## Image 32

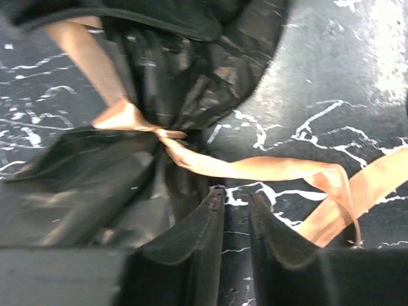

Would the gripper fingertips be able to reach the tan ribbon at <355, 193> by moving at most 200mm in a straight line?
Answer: Yep.
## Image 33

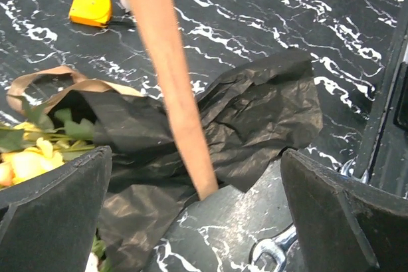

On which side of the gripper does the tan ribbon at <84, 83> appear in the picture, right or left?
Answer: left
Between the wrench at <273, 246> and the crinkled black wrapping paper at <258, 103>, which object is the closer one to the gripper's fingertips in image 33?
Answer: crinkled black wrapping paper
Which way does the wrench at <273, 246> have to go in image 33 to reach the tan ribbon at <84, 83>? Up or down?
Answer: up
